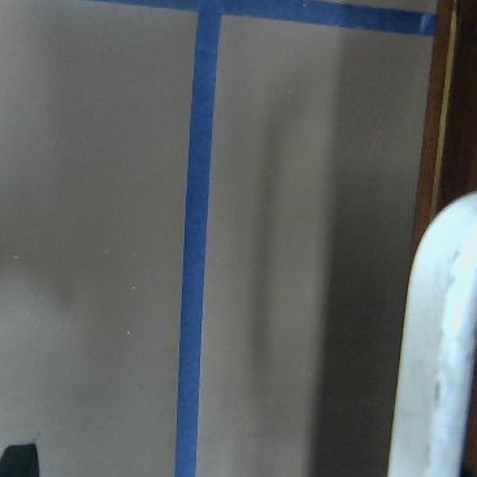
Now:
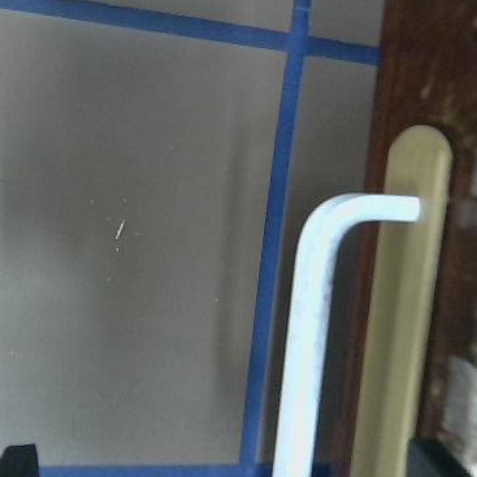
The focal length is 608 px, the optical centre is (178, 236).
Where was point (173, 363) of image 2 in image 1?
[79, 416]
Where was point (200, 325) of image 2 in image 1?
[111, 367]
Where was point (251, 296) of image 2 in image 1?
[174, 327]
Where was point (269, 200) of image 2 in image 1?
[188, 205]
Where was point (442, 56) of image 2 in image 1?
moved
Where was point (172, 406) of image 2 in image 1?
[82, 468]
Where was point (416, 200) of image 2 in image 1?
moved
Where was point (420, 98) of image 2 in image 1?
moved
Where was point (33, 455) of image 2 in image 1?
on the gripper
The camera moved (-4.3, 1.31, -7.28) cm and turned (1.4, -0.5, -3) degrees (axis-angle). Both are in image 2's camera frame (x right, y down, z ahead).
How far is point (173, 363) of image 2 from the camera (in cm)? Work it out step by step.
In image 1: (79, 416)
Lens distortion: small
Without the rotation = (79, 416) rotated by (-1.4, 0.5, 3) degrees = (74, 427)
Shift in x = 74 - 173 = -99 px
Pixels from centre = 74 - 178 = -104 px
Depth = (focal length × move right - pixels from centre × move ahead) / shift = (608 × (-4.3) - (-104) × (-7.28)) / (-99) = (-2614.4 - 757.12) / (-99) = -3371.52 / (-99) = 34.1 cm
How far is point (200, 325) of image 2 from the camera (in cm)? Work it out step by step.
In image 1: (111, 367)
Lens distortion: small
Without the rotation = (111, 367) rotated by (-1.4, 0.5, 3) degrees = (109, 379)
Shift in x = 109 - 200 = -91 px
Pixels from centre = 109 - 178 = -69 px
Depth = (focal length × move right - pixels from centre × move ahead) / shift = (608 × (-4.3) - (-69) × (-7.28)) / (-91) = (-2614.4 - 502.32) / (-91) = -3116.72 / (-91) = 34.2 cm
